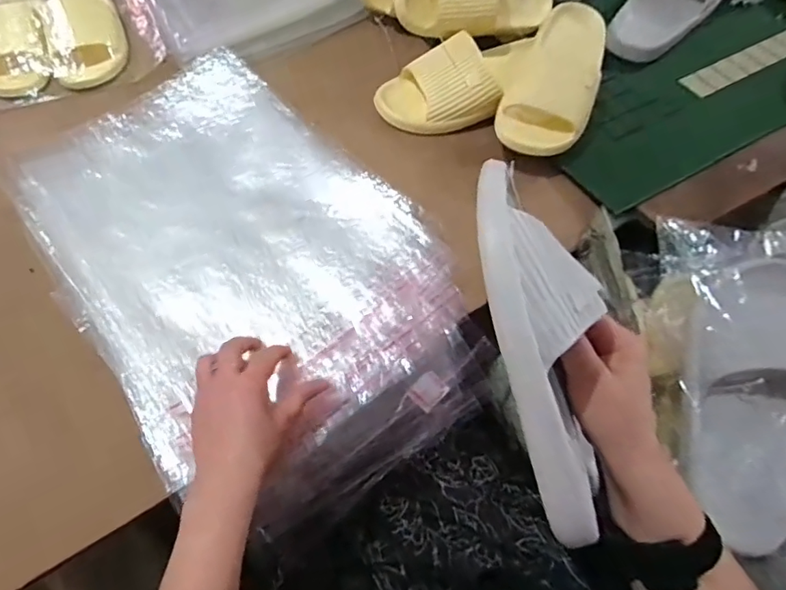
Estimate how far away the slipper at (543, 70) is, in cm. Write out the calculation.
Edge pixels: (559, 4), (540, 156)
Real span across the view ≈ 19.2 cm
Apparent span = sqrt((559 - 540)^2 + (156 - 4)^2) = 153 px
Focal length ≈ 520 px
Depth = focal length * real span / apparent span = 520 * 19.2 / 153 = 65.3 cm
